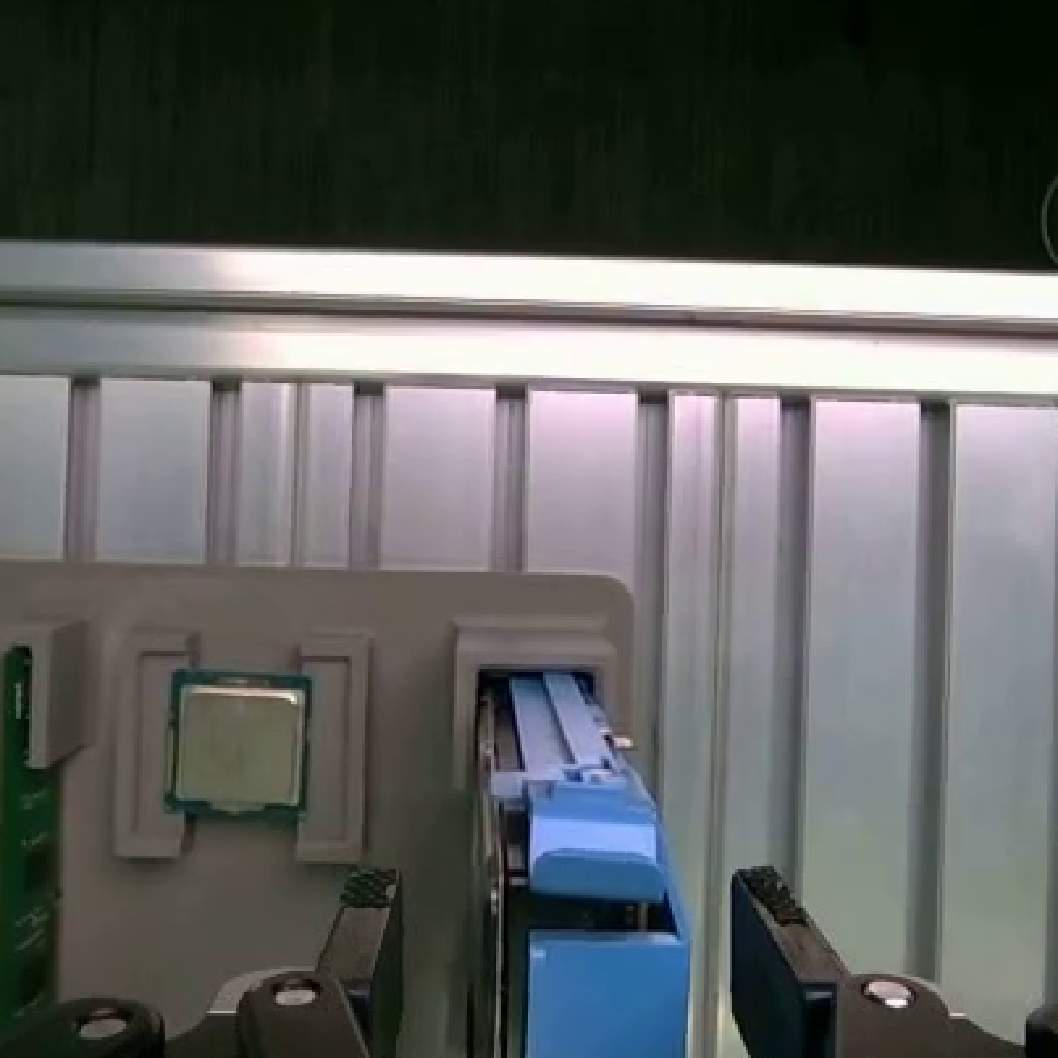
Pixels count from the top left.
1. Which of the green memory stick and the disk is at the greater distance from the camera?
[1] the green memory stick
[2] the disk
1
2. How wide must the gripper open to fit around the square metal-topped processor chip?
[1] 0.9 inches
[2] 1.4 inches
[3] 0.5 inches
[4] 0.3 inches
2
3. distance camera the ribbed aluminium table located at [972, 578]
[1] 16.8 inches
[2] 11.4 inches
[3] 5.3 inches
[4] 7.8 inches
2
4. Find the real distance, not the image one, between the green memory stick located at [30, 841] and the pale grey moulded holder located at [423, 607].
[1] 8.2 inches
[2] 2.5 inches
[3] 4.6 inches
3
